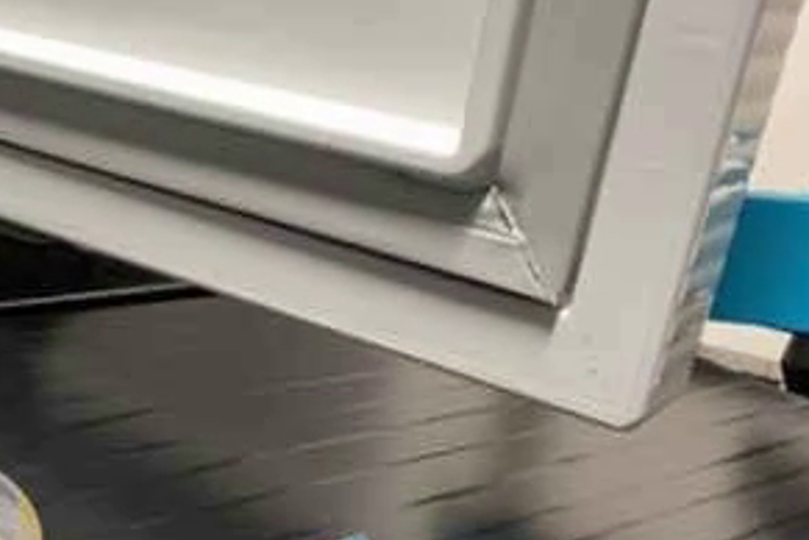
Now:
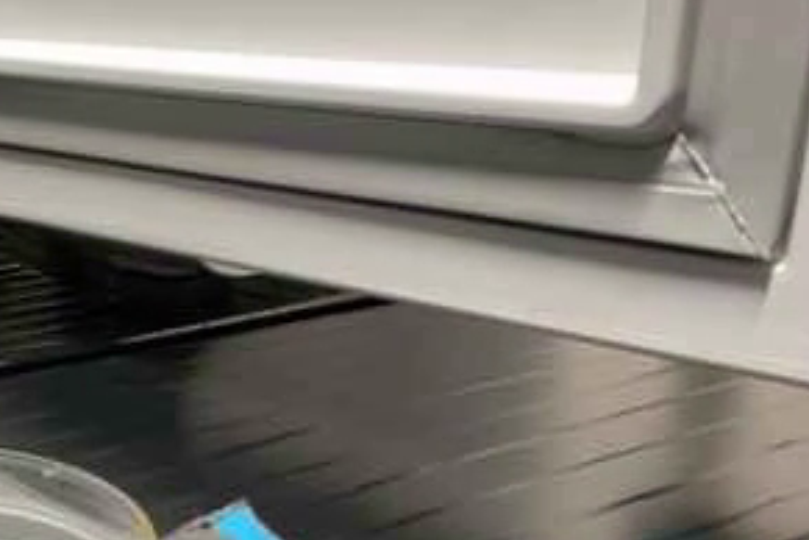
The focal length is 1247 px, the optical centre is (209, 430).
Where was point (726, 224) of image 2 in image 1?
[525, 270]
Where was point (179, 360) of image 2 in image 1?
[37, 330]
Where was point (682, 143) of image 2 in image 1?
[494, 194]
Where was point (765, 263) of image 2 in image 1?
[553, 307]
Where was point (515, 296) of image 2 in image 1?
[345, 310]
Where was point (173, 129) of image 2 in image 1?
[47, 115]
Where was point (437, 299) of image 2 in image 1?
[277, 304]
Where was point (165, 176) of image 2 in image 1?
[35, 158]
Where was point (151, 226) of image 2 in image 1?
[18, 203]
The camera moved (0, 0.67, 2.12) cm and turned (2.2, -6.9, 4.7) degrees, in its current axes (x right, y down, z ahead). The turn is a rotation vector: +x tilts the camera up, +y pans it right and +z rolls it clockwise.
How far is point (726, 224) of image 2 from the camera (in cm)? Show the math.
Same point in image 1: (525, 270)
Lens distortion: small
With the camera's turn undone = (525, 270) rotated by (-2.2, 6.9, -4.7) degrees = (676, 281)
Disparity in y = 281 - 224 = 57 px
Pixels from centre = 281 - 430 = -149 px
Depth = (focal length * move down - pixels from centre * move ahead) / disparity = (1247 * 0.67 - (-149) * 2.12) / 57 = (835.49 - (-315.88)) / 57 = 1151.37 / 57 = 20.2 cm
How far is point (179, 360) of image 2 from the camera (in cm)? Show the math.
Same point in image 1: (37, 330)
Lens distortion: small
With the camera's turn undone = (37, 330) rotated by (-2.2, 6.9, -4.7) degrees = (183, 387)
Disparity in y = 387 - 360 = 27 px
Pixels from centre = 387 - 430 = -43 px
Depth = (focal length * move down - pixels from centre * move ahead) / disparity = (1247 * 0.67 - (-43) * 2.12) / 27 = (835.49 - (-91.16)) / 27 = 926.65 / 27 = 34.3 cm
